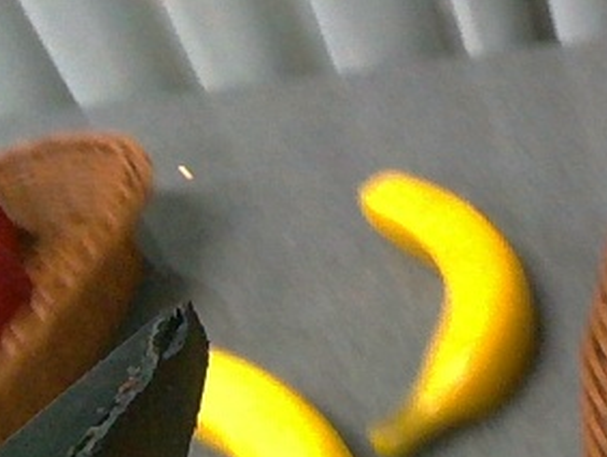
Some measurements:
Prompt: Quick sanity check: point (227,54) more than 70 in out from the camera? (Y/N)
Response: N.

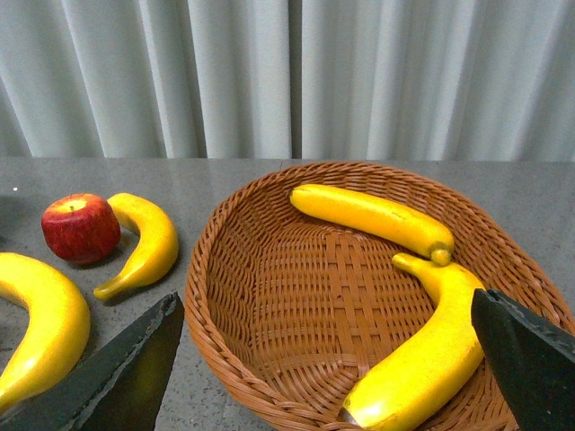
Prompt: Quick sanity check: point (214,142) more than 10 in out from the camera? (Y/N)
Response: Y.

